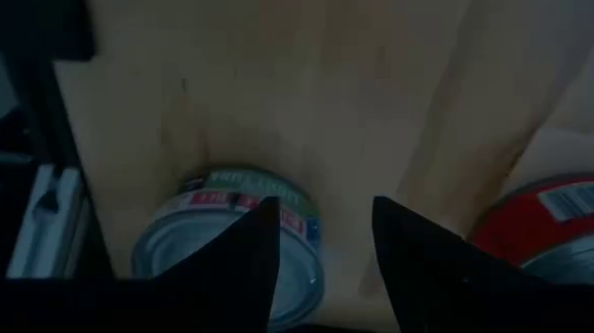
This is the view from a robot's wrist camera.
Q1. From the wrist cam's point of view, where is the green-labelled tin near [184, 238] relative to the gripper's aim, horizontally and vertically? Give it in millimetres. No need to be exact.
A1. 56 mm to the left, 26 mm down

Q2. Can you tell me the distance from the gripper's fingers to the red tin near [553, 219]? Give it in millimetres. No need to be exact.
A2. 97 mm

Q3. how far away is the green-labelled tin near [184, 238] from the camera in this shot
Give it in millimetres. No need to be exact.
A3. 136 mm

